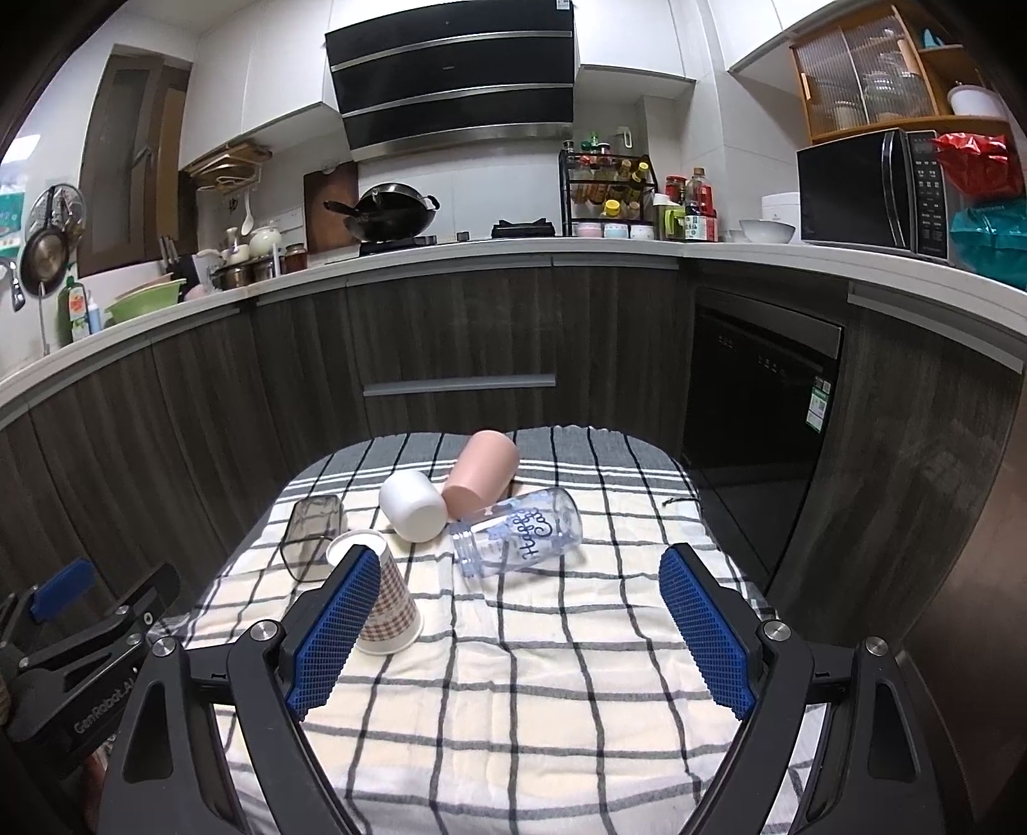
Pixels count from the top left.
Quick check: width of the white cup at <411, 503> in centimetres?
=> Approx. 6.3 centimeters
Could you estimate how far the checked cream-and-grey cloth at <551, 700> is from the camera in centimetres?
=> Approx. 25.0 centimeters
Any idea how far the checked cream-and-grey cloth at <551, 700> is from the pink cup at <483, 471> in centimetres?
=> Approx. 27.2 centimeters
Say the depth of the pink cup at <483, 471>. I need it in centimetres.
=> Approx. 46.1 centimeters
